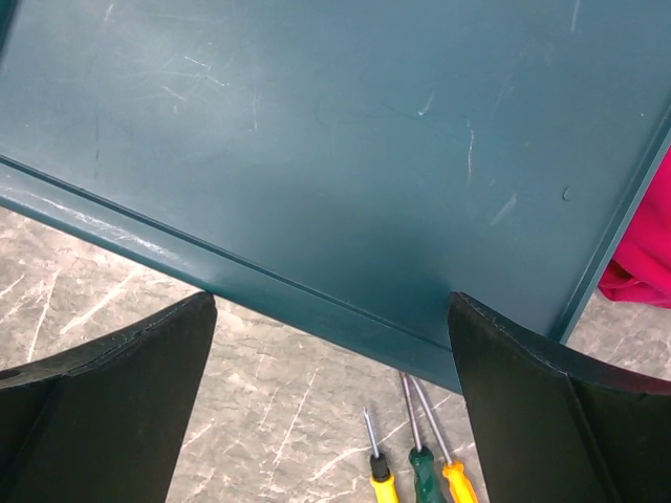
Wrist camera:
Give me the depth of the box lid at [346, 136].
A. 5.6 inches
B. 41.6 inches
C. 10.9 inches
D. 21.3 inches
A.
Which one is closer to the lens, the spot at [210, 265] or the spot at [654, 385], in this image?
A. the spot at [654, 385]
B. the spot at [210, 265]
A.
How far is the spot at [433, 322] from me, looking through this camera?
A. 6.0 inches
B. 4.1 inches
A.
How do the spot at [358, 434] and the spot at [24, 107] compare, which is closer to the camera?
A. the spot at [358, 434]
B. the spot at [24, 107]
B.
So how far away from us is the spot at [510, 293] in this picture?
A. 2.8 inches
B. 6.0 inches
B.
Let me know the depth of the spot at [53, 88].
A. 2.4 inches
B. 11.6 inches
C. 5.3 inches
C.
Work out how far the spot at [433, 322] is from the box lid at [346, 136].
A. 6.4 inches
B. 2.9 inches
B.
What is the true 3D distance from the spot at [53, 88] to the spot at [510, 293]?
A. 3.2 inches
B. 6.8 inches
C. 1.5 inches
D. 14.5 inches
B.
